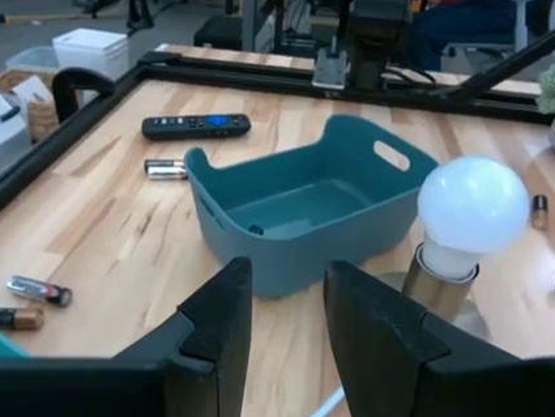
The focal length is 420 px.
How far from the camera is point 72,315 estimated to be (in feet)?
1.035

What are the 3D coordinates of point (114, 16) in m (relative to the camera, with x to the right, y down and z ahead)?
(-1.416, -1.664, 3.550)

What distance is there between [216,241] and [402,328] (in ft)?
0.956

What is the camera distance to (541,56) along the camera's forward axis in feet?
1.980

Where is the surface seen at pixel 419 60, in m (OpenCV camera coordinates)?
(0.758, -0.790, 2.300)

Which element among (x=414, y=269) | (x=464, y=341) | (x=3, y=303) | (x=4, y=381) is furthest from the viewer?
(x=3, y=303)

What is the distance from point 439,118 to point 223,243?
1.488 ft

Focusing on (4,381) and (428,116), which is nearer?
(4,381)

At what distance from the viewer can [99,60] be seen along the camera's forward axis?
7.805 feet

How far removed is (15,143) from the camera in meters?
1.864

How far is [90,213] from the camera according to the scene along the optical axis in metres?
0.411

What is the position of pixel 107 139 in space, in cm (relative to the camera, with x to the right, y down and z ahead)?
(-21.7, -8.8, 52.7)

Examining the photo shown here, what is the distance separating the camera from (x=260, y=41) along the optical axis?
83.36 inches

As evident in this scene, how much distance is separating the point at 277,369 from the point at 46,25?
4057mm

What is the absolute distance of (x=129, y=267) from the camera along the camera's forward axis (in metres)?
0.360

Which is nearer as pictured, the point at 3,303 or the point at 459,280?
the point at 459,280

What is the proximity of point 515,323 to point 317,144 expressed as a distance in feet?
0.795

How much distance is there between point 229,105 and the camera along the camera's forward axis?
636 mm

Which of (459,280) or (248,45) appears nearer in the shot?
(459,280)

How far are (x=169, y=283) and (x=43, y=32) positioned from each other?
3790 mm

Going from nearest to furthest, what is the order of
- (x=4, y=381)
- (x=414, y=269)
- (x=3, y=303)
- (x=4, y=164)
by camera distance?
(x=4, y=381) → (x=414, y=269) → (x=3, y=303) → (x=4, y=164)

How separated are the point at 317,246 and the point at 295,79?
17.76 inches

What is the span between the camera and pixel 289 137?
1.857 ft
